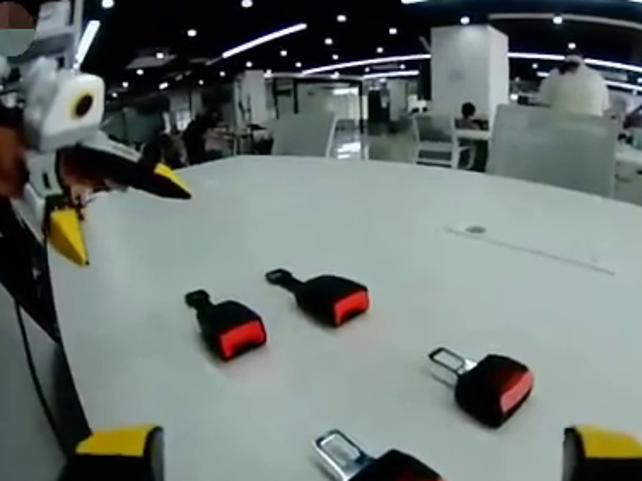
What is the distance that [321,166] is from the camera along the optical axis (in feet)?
4.353

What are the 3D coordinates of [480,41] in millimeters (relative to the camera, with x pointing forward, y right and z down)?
(4121, 2145, -2844)

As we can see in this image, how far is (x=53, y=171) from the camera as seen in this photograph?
0.240m

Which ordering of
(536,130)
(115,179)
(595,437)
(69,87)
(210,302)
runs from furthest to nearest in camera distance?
(536,130) → (210,302) → (115,179) → (69,87) → (595,437)

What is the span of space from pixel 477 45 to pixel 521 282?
5090 millimetres

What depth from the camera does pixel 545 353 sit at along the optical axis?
0.267 m

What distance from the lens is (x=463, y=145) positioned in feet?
10.586

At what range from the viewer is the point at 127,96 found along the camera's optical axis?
221.69 inches

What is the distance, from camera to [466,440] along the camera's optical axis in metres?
0.199

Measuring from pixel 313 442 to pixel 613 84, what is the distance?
712.2 cm

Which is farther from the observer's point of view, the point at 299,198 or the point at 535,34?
the point at 535,34

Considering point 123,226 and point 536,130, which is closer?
point 123,226

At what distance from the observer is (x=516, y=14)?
390.8cm

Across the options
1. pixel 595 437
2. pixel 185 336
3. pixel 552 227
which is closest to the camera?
pixel 595 437

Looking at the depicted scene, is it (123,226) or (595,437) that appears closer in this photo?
(595,437)

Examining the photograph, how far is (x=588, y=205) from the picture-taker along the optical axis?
725 millimetres

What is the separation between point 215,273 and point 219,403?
0.253 metres

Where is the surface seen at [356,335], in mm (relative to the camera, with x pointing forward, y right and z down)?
(330, 33, 89)

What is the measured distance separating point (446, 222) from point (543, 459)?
49.8cm

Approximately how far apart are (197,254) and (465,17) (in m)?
5.621

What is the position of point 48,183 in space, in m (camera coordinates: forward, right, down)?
(0.234, -0.228, -0.053)

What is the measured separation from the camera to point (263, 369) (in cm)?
29.2

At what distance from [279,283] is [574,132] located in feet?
3.372
